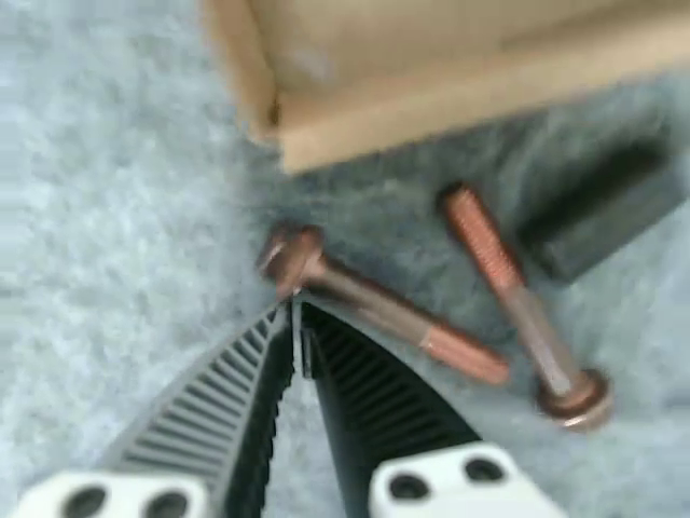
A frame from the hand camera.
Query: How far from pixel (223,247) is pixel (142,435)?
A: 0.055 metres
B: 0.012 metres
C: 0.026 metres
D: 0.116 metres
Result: A: 0.055 metres
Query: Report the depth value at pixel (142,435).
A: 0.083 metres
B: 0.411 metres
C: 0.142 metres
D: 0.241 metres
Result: A: 0.083 metres
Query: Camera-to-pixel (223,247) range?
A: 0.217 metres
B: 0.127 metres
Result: B: 0.127 metres
